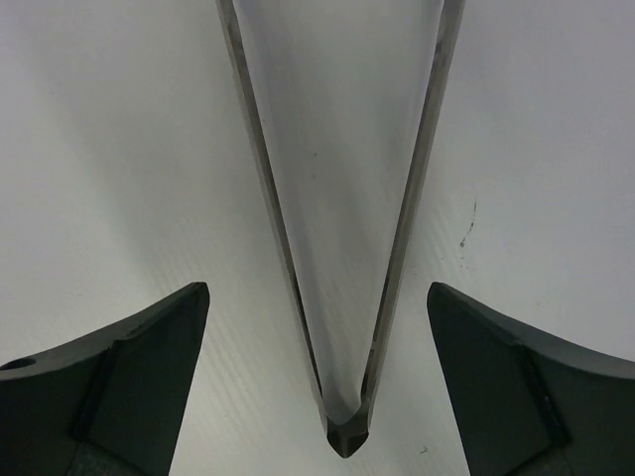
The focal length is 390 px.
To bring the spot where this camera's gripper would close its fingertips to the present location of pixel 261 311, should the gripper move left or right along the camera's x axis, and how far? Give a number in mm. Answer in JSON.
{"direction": "left", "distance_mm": 29}

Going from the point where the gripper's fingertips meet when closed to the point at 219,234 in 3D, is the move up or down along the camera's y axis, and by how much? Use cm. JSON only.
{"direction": "up", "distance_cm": 2.3}

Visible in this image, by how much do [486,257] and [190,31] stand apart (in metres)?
0.179

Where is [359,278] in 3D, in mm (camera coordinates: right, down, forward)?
(19, 18, 199)

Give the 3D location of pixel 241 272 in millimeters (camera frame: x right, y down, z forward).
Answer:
(-40, 15, 195)

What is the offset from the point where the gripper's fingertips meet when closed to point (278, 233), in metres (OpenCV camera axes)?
(-0.020, -0.024, 0.043)

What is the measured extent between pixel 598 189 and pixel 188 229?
0.209m

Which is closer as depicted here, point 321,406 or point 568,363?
point 568,363

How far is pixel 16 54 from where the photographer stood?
17.2cm

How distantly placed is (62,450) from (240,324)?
0.133m

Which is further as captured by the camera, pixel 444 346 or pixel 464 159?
pixel 464 159

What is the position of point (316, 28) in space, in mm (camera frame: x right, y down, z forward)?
(-2, -98, 176)

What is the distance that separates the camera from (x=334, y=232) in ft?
0.635

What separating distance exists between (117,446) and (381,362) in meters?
0.146

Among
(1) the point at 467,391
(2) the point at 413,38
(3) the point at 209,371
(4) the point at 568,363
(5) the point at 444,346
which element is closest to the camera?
(4) the point at 568,363

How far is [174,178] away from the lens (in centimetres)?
18.5

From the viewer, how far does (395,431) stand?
0.216 meters

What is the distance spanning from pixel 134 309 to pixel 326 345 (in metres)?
0.100

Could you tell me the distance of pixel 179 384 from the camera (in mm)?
121

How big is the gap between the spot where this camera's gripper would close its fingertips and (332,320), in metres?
0.057

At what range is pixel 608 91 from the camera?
18.8 centimetres

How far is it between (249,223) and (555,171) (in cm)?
15.5

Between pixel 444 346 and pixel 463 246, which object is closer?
pixel 444 346

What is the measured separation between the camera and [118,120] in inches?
7.06

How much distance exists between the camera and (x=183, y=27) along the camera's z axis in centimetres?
17.3

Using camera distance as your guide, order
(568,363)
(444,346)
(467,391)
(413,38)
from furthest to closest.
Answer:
(413,38) > (444,346) > (467,391) > (568,363)

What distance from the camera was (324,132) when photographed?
0.184 meters
